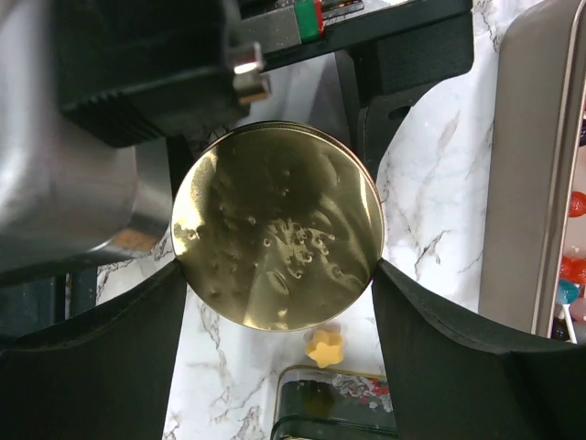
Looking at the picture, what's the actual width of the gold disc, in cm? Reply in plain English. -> Probably around 7.9cm.
